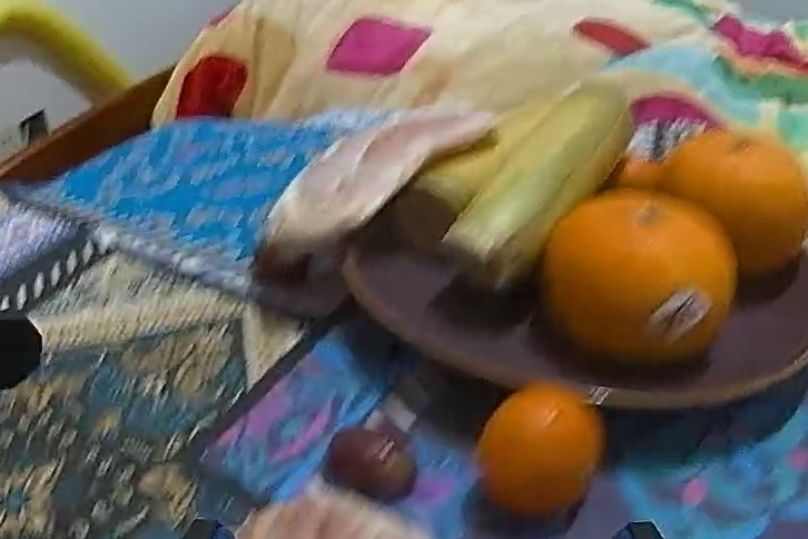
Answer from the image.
Q1. Using the usual image convention with the origin at the top-left corner, which has a greater row index: the small orange at (540, 446) or the larger orange at (639, 270)?
A: the larger orange
B: the small orange
A1. B

Q2. Poking the small orange at (540, 446) so it moves away from the image's vertical centre line: left or right side?
A: left
B: right
A2. A

